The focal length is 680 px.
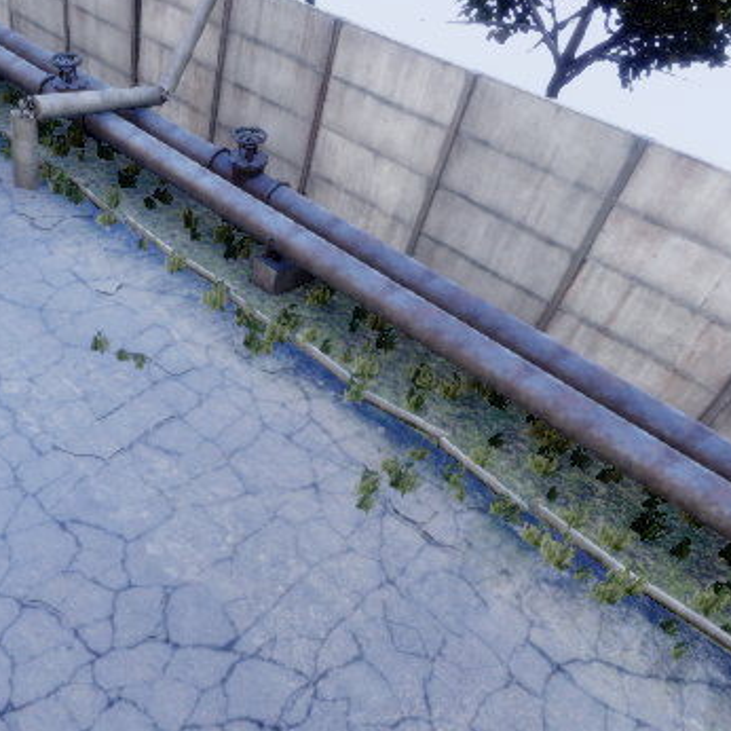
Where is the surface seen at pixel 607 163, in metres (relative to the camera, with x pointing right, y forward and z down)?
(3.48, 11.32, -2.97)

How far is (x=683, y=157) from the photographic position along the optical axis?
10741mm

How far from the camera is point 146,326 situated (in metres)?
10.3

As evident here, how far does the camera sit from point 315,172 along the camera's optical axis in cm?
1450

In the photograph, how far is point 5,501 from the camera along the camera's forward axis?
7.07 metres

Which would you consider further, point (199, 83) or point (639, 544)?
point (199, 83)

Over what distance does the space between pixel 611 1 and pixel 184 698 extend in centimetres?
1486

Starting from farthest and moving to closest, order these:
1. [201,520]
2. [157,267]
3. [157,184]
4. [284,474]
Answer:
[157,184] → [157,267] → [284,474] → [201,520]

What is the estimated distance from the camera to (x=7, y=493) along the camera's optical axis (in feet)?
23.5

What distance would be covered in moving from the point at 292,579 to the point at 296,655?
0.93 m

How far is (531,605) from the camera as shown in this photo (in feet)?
27.0

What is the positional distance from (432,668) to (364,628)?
0.80 metres

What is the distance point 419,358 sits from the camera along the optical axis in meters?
11.8

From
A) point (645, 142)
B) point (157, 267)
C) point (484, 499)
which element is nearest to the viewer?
point (484, 499)

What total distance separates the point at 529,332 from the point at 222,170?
6.56 metres

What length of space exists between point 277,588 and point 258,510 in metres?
1.12

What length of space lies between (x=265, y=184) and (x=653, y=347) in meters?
7.15

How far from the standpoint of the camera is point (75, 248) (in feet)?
38.3

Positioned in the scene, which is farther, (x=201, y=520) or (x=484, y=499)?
(x=484, y=499)

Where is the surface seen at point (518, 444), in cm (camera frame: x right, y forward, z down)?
(219, 1065, 123)

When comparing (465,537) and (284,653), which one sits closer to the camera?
(284,653)

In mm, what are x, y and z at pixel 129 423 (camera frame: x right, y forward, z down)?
(-3160, 8581, 773)

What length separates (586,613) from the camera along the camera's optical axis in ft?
27.5
